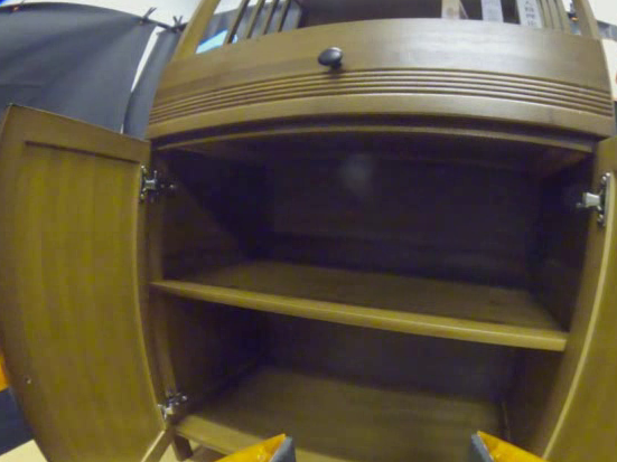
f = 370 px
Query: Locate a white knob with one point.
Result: I'd need a view that shows the white knob, and this one doesn't.
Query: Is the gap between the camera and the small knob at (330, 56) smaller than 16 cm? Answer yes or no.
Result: No
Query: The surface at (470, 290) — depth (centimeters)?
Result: 51.6 cm
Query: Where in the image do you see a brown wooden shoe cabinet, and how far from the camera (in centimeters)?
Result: (382, 76), 35.1 cm
